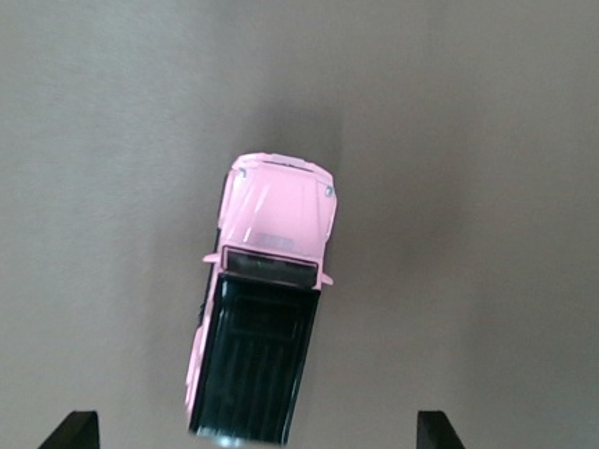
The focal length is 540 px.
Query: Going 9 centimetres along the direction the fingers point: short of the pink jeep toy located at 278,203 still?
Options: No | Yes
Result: No
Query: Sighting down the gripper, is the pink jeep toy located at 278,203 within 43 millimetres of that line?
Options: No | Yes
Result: No
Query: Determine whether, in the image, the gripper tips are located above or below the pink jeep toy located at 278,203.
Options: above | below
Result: below
